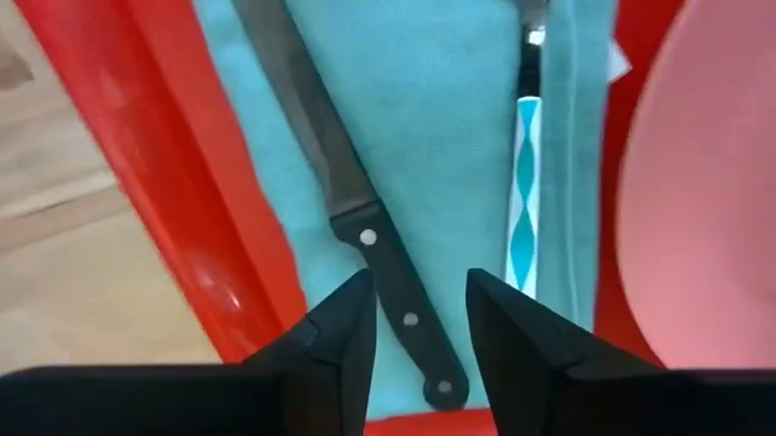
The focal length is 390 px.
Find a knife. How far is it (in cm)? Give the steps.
Location: (359, 218)
Opposite edges: (329, 212), (375, 190)
Span in the image = sqrt((375 - 329)**2 + (212 - 190)**2) = 51 px
Real span ~ 2.0 cm
Depth = focal length * real span / span in the image = 390 * 2.0 / 51 = 15.3 cm
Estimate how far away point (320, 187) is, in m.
0.150
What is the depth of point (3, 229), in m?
0.194
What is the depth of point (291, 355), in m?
0.061
